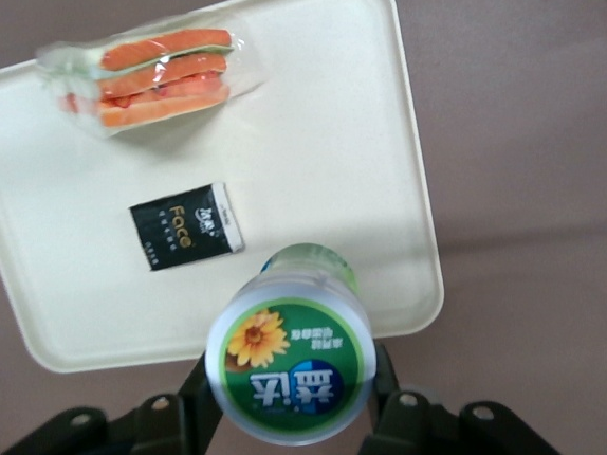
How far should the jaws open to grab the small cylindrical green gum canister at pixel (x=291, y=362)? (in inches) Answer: 2.1
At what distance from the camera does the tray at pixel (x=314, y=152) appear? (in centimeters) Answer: 30.9
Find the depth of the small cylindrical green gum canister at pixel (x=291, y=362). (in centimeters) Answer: 12.5
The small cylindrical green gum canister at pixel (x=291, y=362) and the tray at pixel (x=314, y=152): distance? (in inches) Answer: 8.1
